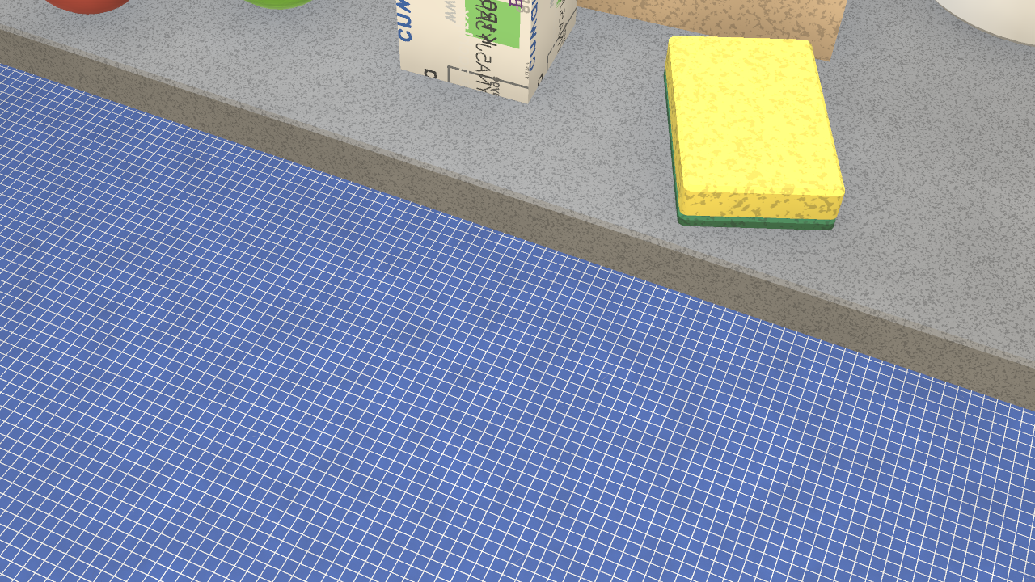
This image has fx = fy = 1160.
the sponge @ (749, 134) camera range	53 cm
est. distance the surface at (568, 35) to the sponge @ (749, 134)	13 cm
range to the surface at (373, 15)	63 cm
straight-line distance the surface at (783, 197) to the surface at (817, 1)	13 cm
